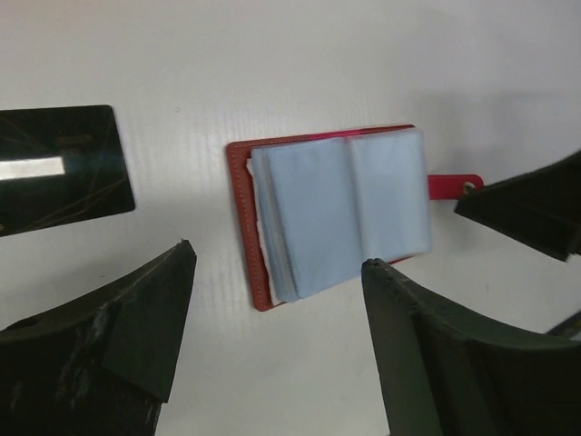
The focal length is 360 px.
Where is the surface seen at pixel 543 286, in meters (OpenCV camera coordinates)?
(0.298, 0.076, 0.418)

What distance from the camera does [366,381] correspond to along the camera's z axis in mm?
272

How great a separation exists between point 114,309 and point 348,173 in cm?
18.2

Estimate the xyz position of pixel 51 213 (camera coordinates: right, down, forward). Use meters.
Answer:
(-0.113, -0.004, 0.164)

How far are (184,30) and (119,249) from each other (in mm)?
124

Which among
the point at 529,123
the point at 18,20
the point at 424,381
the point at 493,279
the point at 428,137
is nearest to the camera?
the point at 424,381

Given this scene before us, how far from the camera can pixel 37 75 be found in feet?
0.527

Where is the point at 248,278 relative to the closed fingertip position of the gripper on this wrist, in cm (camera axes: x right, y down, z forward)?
(-2.1, 1.5, 6.8)

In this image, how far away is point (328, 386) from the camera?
25.3 centimetres

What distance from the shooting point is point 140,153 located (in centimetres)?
18.4

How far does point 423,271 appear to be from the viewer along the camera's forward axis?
30.3 centimetres

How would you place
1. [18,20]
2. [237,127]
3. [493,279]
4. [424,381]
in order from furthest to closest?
[493,279], [237,127], [18,20], [424,381]

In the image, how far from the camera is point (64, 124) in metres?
0.166

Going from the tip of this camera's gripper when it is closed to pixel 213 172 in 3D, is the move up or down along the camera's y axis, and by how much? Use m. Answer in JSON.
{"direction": "up", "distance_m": 0.048}

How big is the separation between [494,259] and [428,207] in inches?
5.43

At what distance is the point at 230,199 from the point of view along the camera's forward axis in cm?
21.0

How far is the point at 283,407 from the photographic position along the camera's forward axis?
23.4cm

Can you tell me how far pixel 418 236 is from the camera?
10.71 inches

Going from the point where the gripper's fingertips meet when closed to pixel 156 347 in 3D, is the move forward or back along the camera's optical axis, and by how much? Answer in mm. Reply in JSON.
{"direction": "back", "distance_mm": 39}

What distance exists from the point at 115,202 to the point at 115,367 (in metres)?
0.114

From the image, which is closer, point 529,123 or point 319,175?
point 319,175

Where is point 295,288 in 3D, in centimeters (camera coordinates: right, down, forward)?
(0.2, 4.1, 22.2)

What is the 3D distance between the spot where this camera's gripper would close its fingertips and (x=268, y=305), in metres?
0.079

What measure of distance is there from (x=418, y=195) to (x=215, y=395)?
0.196 m

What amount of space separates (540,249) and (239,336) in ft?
0.685

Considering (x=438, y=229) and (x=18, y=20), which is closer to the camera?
(x=18, y=20)

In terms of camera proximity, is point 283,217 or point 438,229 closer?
point 283,217
